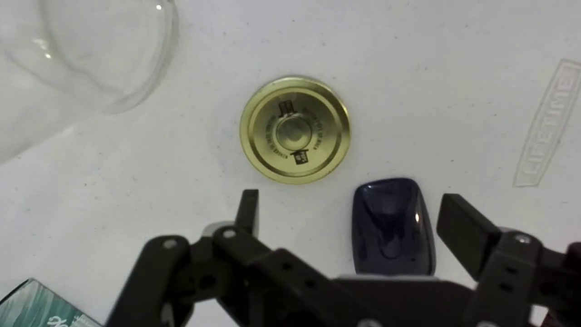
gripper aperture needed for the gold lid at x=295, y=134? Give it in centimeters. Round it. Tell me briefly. The width of the gold lid at x=295, y=134 is 6 centimeters.
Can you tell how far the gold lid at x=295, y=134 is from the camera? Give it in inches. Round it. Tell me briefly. The gold lid at x=295, y=134 lies at roughly 8 inches from the camera.
